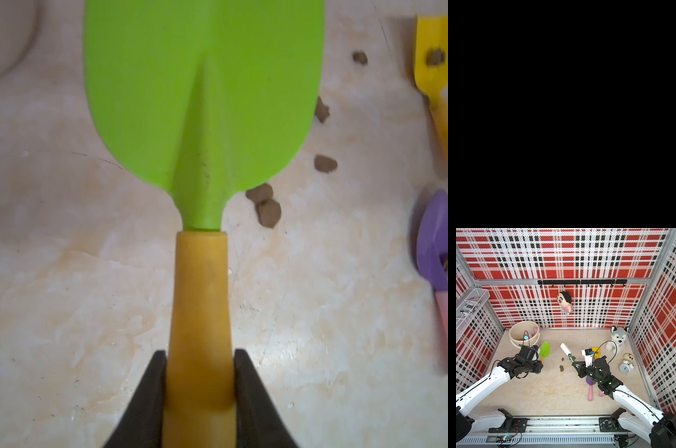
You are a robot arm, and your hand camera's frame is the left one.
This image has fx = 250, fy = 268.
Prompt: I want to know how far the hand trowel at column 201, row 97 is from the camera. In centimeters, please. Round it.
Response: It's about 7 centimeters away.

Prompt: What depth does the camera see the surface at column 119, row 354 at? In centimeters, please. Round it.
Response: 23 centimeters, roughly.

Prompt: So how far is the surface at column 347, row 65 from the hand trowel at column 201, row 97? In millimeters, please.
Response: That's roughly 337 millimeters.

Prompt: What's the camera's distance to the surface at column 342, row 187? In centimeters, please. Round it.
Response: 31 centimeters.

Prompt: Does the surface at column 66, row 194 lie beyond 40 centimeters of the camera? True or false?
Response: false

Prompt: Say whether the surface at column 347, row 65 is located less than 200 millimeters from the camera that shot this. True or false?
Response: false

